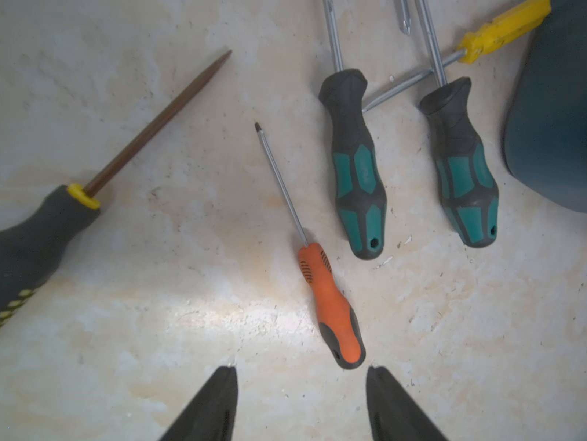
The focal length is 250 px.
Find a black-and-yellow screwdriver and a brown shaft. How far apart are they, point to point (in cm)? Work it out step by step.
Black-and-yellow screwdriver: at (18, 245), depth ≈ 10.3 cm
Brown shaft: at (143, 138), depth ≈ 12.2 cm
Gap across the image ≈ 6.3 cm
Depth gap = 12.2 - 10.3 = 1.9 cm
Straight-line distance = sqrt(gap across the image^2 + depth gap^2) = sqrt(6.3^2 + 1.9^2) = 6.6 cm
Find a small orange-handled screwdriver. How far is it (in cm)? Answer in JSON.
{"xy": [338, 325], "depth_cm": 15.5}
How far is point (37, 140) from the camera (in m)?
0.114
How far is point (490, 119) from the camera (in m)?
0.191
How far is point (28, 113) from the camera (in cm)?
11.1
